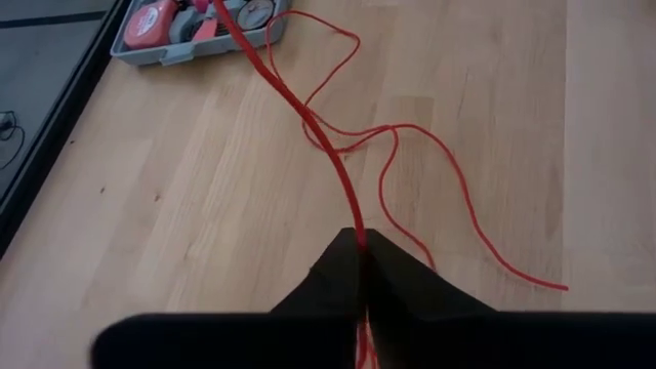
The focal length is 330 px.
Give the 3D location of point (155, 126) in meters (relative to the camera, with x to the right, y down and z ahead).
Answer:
(-0.177, -0.062, 0.334)

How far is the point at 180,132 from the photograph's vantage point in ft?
1.049

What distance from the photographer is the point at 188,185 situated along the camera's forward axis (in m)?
0.293

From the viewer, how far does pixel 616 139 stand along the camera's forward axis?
206mm

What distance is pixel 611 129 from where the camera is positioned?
21.0cm

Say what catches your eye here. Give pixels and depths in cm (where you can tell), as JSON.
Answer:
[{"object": "grey tool case", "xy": [195, 25], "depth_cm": 35.4}, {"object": "cords", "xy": [338, 163]}]

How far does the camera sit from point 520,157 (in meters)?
0.219

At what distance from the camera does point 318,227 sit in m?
0.242

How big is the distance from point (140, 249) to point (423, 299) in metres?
0.285

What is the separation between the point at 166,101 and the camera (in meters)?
0.343

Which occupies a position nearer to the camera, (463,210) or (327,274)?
(327,274)

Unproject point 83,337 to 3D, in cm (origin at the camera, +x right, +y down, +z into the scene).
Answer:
(-19.9, 12.2, 26.5)

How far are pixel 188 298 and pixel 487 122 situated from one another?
25.6 cm

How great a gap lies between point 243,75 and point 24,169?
0.250m

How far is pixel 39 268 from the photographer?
307 mm

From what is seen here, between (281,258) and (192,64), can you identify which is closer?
(281,258)

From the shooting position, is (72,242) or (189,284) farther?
(72,242)

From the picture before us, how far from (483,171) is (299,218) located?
13.3cm
